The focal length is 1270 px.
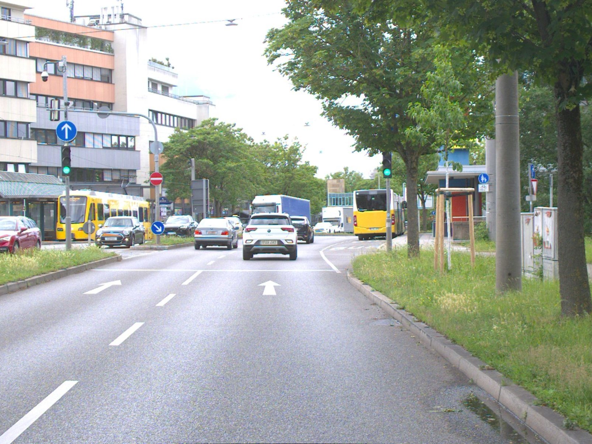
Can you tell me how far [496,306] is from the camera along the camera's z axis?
16223mm

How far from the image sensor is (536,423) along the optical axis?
878 cm

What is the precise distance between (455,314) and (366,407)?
5.91 meters

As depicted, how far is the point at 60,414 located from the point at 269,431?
1706 millimetres

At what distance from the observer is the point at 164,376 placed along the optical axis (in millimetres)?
11590

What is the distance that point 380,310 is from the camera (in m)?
19.2

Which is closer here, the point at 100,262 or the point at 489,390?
the point at 489,390

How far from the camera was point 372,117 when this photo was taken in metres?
30.0

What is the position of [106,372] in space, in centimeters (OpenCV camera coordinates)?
(-177, 140, 1179)

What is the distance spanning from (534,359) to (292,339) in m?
4.85

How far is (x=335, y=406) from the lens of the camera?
9.87 m

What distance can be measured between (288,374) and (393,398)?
5.38ft

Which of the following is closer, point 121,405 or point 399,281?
point 121,405

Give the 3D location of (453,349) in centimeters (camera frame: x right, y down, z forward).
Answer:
(161, 130, 1299)

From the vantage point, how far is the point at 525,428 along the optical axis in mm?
9130

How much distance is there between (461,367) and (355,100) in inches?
729

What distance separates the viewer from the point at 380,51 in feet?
98.3

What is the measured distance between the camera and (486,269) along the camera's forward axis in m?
22.5

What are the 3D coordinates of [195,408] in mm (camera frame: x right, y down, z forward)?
(-771, 1417, 9674)

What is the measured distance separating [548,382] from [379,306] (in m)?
10.2

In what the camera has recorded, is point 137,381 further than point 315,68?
No

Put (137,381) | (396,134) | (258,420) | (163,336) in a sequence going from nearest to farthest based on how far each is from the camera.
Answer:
(258,420) → (137,381) → (163,336) → (396,134)

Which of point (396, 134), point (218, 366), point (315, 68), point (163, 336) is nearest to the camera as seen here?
point (218, 366)
